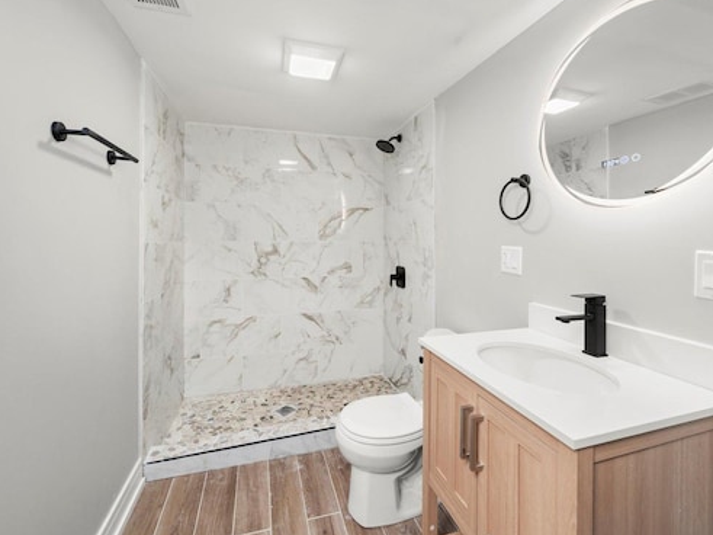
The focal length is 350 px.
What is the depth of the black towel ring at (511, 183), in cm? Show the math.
Endpoints: (514, 176), (514, 221)
True size ≈ 19.3 cm
Size in the image = 221 − 176 = 45 px
Distance = focal length × true size / size in the image = 350 × 19.3 / 45 = 150.1 cm
